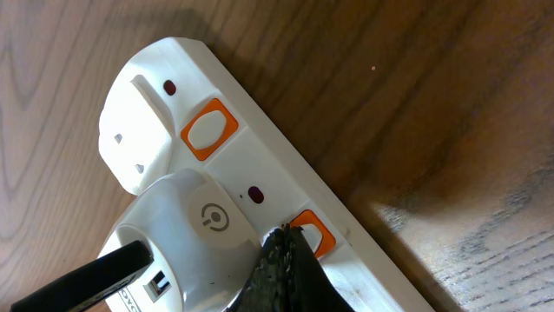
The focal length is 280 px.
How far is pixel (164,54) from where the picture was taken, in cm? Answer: 11.2
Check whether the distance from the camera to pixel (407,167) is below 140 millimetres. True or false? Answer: true
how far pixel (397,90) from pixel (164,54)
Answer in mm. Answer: 89
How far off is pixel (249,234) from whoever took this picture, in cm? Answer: 9.1
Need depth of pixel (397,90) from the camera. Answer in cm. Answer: 9.3
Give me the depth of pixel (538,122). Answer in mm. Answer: 78
